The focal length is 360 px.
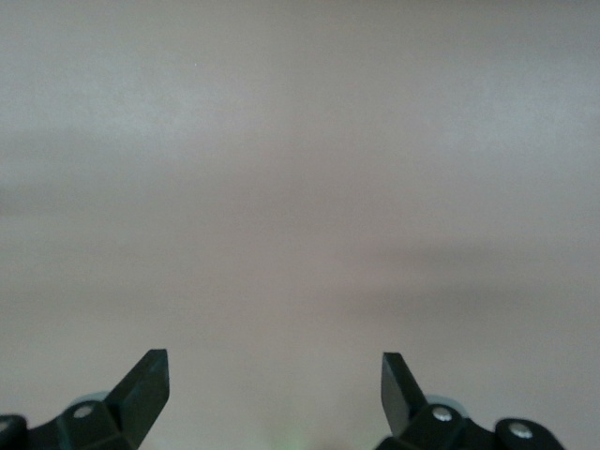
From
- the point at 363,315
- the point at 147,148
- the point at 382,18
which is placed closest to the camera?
the point at 382,18

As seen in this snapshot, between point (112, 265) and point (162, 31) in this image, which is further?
point (112, 265)

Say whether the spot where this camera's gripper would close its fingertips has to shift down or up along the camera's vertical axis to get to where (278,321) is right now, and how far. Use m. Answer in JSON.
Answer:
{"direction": "down", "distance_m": 0.102}

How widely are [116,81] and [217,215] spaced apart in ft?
0.829

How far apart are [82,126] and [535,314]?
0.806 m

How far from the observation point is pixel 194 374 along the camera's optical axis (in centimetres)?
63.3

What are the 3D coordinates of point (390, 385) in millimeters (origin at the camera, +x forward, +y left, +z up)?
(134, -33, -59)

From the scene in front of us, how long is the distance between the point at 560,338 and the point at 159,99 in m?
0.773

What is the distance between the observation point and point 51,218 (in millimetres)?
587

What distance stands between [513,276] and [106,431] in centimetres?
64.9

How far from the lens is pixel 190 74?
547 mm

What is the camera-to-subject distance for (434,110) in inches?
21.93

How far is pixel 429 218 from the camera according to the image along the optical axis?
1.931 ft

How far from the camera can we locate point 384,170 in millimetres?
575

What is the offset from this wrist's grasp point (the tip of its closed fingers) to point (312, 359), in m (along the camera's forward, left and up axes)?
(0.465, -0.029, -0.171)

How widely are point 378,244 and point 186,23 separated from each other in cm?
44.9

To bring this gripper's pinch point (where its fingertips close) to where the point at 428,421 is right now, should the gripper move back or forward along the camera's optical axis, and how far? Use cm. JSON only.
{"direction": "back", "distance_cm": 6.2}

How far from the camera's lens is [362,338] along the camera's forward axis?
62.3 cm

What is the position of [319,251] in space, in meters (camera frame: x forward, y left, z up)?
(0.600, -0.028, -0.042)

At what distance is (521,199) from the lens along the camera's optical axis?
582 millimetres

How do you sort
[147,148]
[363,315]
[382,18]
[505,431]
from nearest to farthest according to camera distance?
1. [505,431]
2. [382,18]
3. [147,148]
4. [363,315]

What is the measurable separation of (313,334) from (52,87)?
569mm

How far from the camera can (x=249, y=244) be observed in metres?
0.598

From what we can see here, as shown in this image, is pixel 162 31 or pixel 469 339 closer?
pixel 162 31

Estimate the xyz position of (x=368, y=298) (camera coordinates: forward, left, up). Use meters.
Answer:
(0.612, -0.112, -0.122)

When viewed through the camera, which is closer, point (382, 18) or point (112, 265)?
point (382, 18)

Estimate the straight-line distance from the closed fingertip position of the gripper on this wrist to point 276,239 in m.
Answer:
0.436
